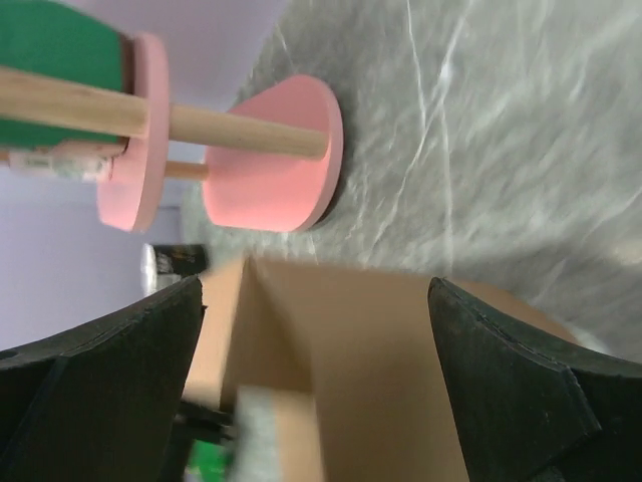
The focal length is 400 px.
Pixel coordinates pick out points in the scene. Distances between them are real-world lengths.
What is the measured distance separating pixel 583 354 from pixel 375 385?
83 millimetres

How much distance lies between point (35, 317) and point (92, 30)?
633 mm

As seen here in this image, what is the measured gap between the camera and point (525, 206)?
0.255 metres

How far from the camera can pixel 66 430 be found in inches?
2.91

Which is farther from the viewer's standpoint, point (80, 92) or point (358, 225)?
point (358, 225)

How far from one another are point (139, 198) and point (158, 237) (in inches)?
25.81

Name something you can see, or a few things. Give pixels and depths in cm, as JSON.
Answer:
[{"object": "box", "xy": [381, 382], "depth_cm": 15.1}]

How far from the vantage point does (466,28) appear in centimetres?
29.4

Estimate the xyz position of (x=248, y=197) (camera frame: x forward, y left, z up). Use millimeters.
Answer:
(542, 110, 57)

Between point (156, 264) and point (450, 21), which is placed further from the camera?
point (156, 264)

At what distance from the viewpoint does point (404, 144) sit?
0.344 metres

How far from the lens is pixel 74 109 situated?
0.268 metres

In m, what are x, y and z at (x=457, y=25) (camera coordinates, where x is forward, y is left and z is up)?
(0.300, -0.099, 0.163)

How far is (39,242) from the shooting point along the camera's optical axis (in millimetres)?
790

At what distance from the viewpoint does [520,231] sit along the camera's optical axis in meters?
0.258

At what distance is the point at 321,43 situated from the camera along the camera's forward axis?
17.81 inches

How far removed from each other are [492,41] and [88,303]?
0.838 metres

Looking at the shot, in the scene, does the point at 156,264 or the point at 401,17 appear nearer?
the point at 401,17
